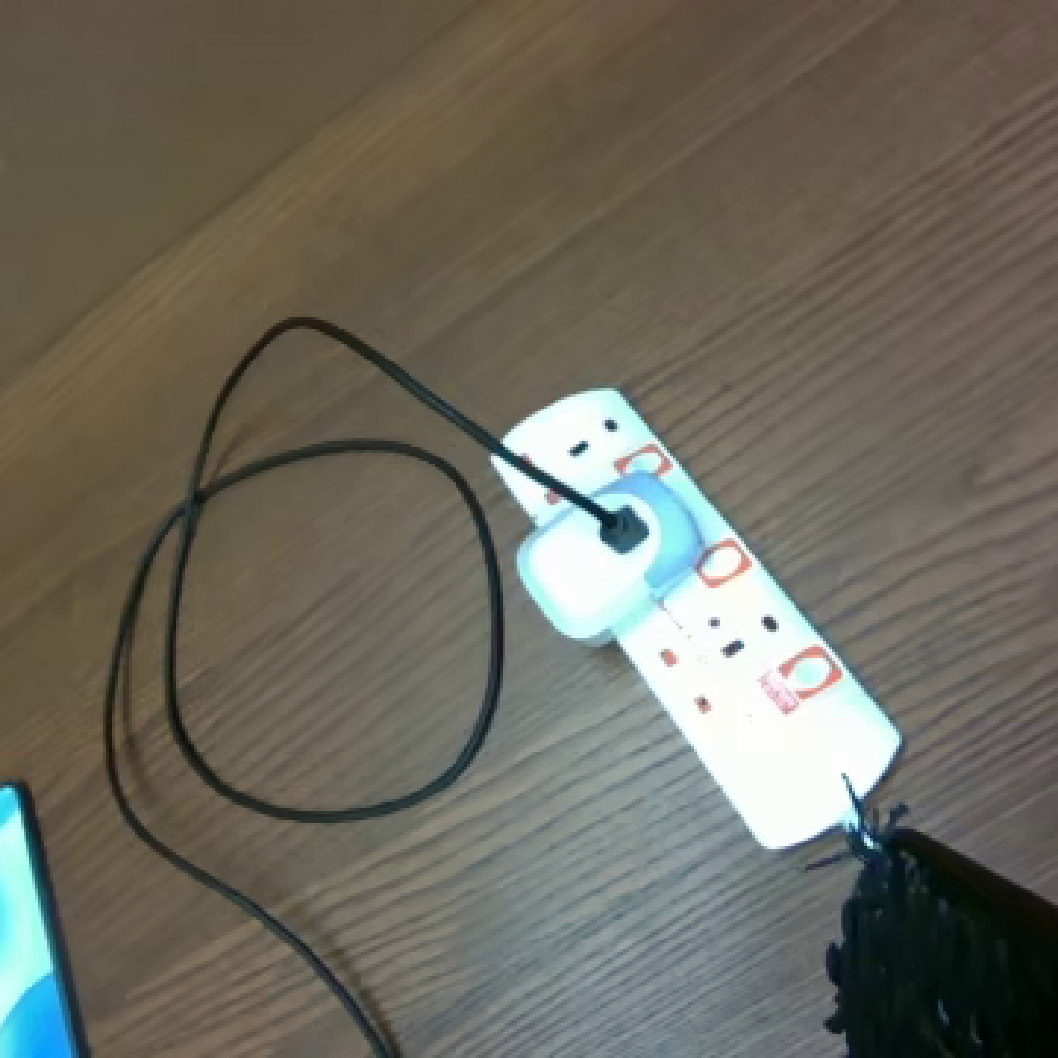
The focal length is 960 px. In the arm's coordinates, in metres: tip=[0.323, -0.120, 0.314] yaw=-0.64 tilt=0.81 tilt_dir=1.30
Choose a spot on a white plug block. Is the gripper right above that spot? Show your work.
White plug block: at (783, 724)
Going straight down, the gripper lands at: (692, 844)
Gap right in the image ≈ 0.039 m
Gap up in the image ≈ 0.044 m
Image right, in the arm's axes = (cos(yaw), sin(yaw)) = (cos(-0.64), sin(-0.64)) = (0.802, -0.597)
Image up, in the arm's axes = (-sin(yaw), cos(yaw)) = (0.597, 0.802)
Move = gap right × image right + gap up × image up = 0.039 × (0.802, -0.597) + 0.044 × (0.597, 0.802) = (0.058, 0.012) m
Target = tip + move = (0.323, -0.120) + (0.058, 0.012) = (0.381, -0.108) m
Distance to move = √(0.058² + 0.012²) = 0.059 m
Lined up (within 0.02 m)? 0.059 ≥ 0.02, so no
